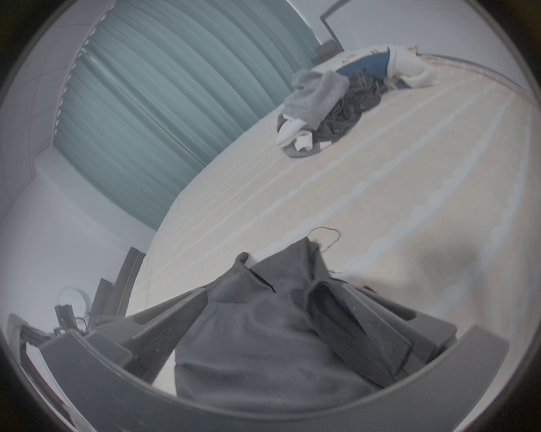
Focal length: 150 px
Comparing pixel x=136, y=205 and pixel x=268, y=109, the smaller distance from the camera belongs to pixel x=268, y=109.
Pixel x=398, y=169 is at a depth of 14.6 cm.
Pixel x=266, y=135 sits 59.4 cm from the camera.
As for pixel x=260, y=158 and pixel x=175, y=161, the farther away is pixel x=175, y=161.
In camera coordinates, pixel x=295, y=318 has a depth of 11.2 cm.
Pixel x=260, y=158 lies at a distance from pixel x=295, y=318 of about 43.7 cm.
